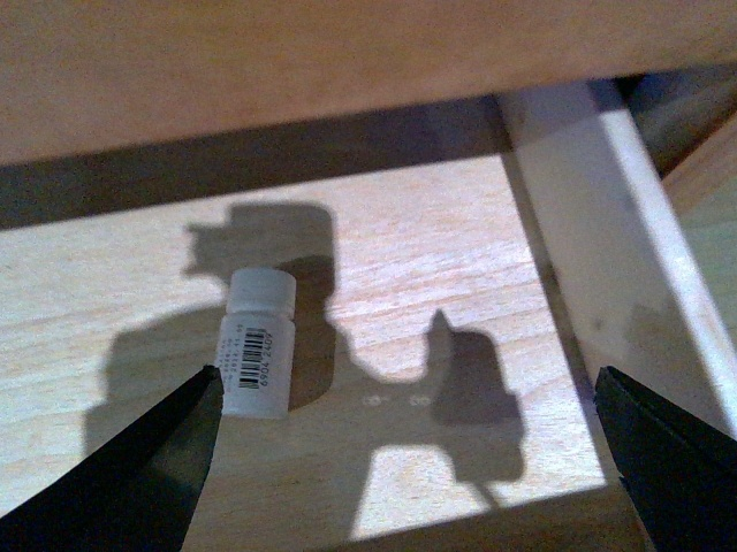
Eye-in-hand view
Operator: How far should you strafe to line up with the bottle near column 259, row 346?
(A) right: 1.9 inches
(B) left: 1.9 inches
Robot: B
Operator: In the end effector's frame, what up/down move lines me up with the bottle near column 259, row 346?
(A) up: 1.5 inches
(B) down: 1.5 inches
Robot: B
